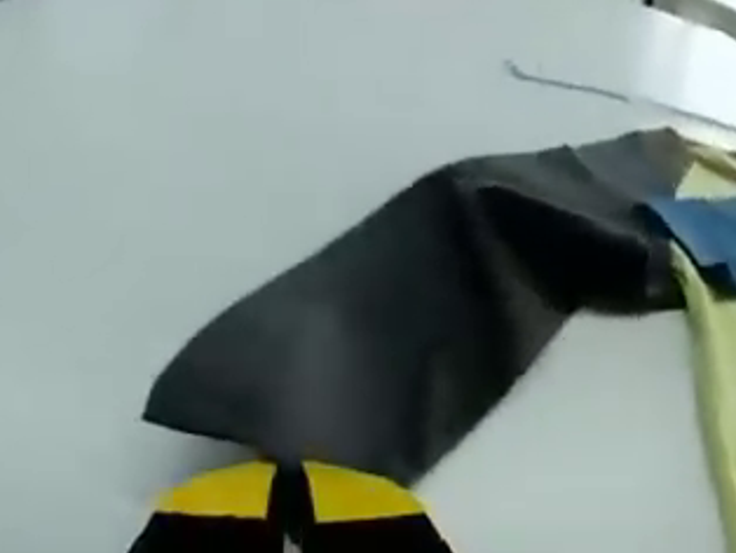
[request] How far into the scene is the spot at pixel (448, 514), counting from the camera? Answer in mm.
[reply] 155 mm
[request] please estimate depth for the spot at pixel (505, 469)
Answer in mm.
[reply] 168 mm
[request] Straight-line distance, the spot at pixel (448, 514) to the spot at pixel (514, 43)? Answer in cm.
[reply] 50.1 cm
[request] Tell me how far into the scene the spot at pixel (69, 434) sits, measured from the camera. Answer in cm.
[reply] 15.5 cm
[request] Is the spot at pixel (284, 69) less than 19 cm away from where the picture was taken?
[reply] no
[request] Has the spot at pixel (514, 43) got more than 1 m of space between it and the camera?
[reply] no
